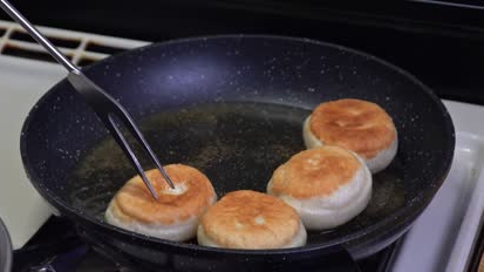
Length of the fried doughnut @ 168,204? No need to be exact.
72 millimetres
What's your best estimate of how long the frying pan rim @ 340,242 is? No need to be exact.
265 millimetres
